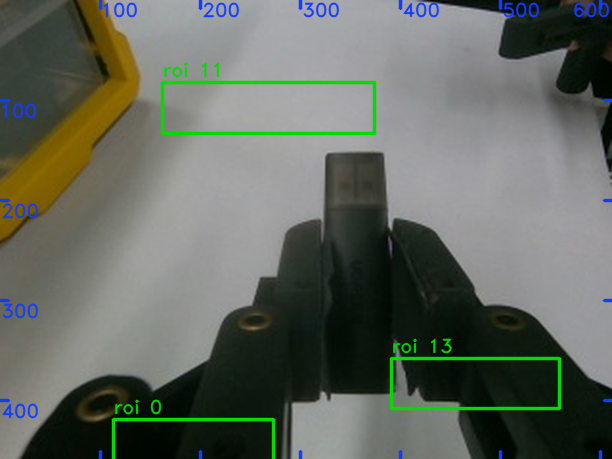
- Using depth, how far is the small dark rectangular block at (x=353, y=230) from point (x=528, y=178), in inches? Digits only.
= 9.9
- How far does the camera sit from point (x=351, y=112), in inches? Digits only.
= 13.1
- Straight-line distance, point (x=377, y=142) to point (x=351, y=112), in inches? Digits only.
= 1.6
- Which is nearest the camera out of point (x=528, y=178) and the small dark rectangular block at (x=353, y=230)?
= small dark rectangular block at (x=353, y=230)
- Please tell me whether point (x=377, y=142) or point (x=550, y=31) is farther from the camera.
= point (x=377, y=142)
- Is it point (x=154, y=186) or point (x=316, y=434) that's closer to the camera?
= point (x=316, y=434)
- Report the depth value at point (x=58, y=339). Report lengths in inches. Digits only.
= 8.5
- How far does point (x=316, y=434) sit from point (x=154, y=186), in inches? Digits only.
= 7.3
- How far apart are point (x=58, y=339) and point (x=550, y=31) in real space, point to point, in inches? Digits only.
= 12.2
